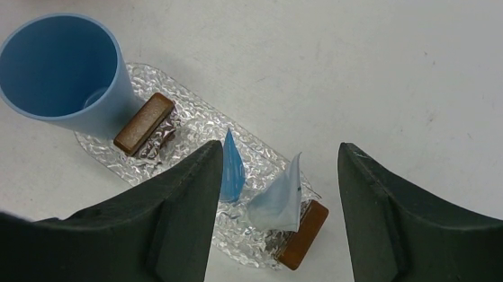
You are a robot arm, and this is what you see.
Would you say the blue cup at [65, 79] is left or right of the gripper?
left
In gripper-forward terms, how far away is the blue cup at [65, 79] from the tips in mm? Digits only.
150
